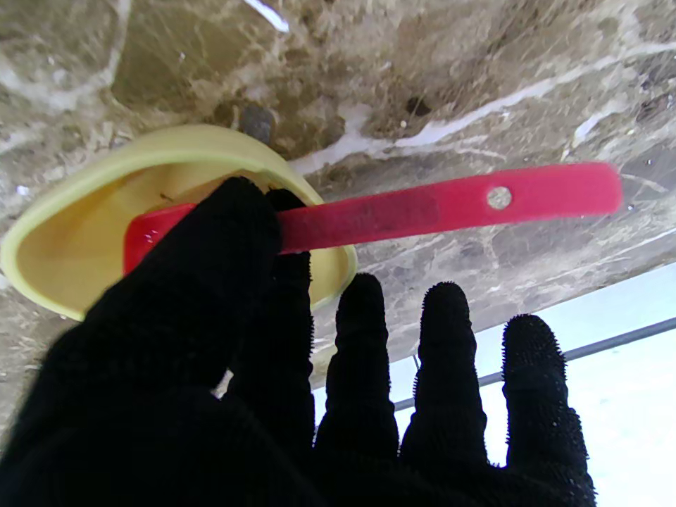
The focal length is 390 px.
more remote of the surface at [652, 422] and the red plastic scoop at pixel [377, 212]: The surface at [652, 422].
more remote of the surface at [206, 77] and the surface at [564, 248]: The surface at [564, 248].
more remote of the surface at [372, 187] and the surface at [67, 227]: The surface at [372, 187].
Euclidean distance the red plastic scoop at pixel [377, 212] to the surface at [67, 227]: 9.8 cm.
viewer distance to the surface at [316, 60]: 12.0 cm.
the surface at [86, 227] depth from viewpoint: 12.9 cm.
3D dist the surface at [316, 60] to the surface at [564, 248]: 21.5 cm.
